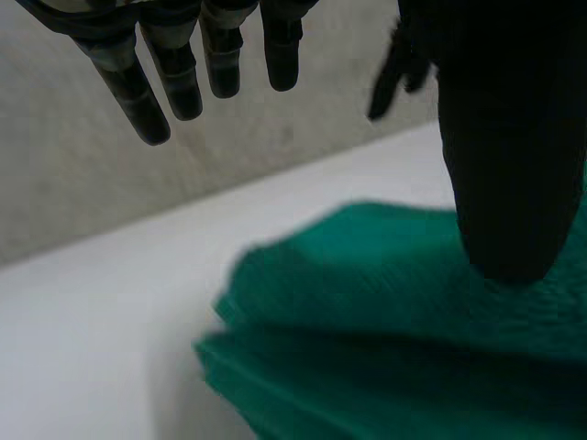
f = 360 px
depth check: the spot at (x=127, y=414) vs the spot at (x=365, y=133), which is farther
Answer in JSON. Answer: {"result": "spot at (x=365, y=133)"}
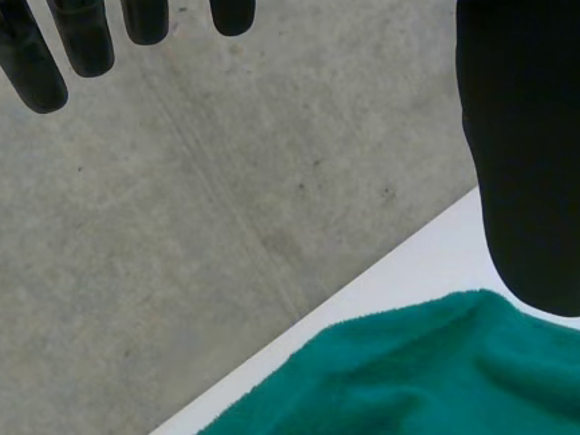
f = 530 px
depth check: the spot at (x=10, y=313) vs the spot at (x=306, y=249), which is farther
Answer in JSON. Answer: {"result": "spot at (x=306, y=249)"}
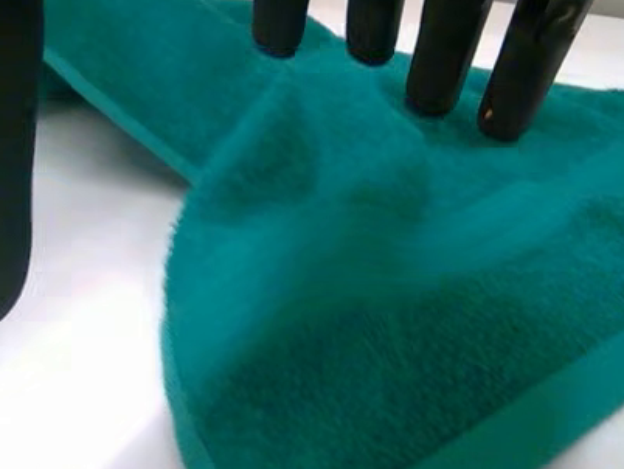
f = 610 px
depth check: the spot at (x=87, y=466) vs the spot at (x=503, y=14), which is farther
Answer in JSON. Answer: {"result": "spot at (x=503, y=14)"}
